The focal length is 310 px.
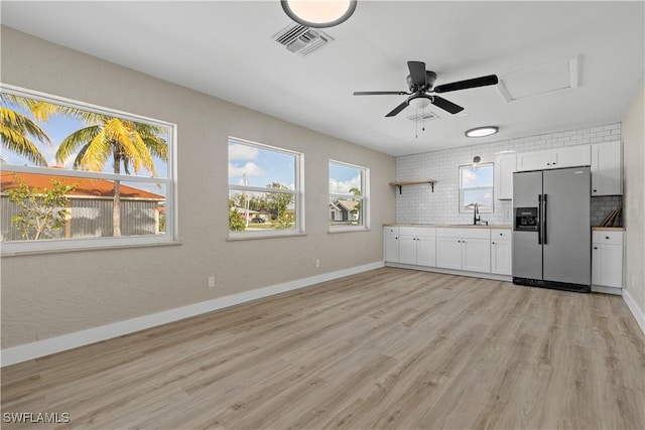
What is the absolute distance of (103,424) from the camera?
1.65 metres

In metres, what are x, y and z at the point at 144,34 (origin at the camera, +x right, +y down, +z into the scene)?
(-1.40, -1.42, 2.43)

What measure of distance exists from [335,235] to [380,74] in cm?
297

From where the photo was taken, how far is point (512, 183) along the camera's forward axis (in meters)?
5.23

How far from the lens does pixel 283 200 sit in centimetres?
467

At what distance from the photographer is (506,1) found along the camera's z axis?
2053 mm

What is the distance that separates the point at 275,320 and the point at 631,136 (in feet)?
15.6

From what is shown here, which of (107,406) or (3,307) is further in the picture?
(3,307)

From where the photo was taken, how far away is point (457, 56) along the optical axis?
273 centimetres

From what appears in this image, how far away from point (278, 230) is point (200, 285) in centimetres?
143

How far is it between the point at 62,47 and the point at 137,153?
3.28 feet

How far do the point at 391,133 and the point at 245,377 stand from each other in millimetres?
4293

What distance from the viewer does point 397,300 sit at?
4008mm

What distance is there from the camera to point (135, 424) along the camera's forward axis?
1.65 metres

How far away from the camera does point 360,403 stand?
1.83 metres

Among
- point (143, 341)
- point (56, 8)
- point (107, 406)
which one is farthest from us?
point (143, 341)

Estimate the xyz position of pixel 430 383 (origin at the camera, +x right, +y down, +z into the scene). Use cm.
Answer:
(72, 112, 204)

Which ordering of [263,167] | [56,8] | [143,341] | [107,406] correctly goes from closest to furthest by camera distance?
[107,406] → [56,8] → [143,341] → [263,167]

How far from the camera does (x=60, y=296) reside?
100 inches

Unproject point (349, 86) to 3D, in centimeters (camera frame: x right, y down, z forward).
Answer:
(29, -140, 333)

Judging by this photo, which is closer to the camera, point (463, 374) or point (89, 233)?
point (463, 374)

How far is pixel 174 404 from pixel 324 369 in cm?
98

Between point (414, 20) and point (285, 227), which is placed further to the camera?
point (285, 227)
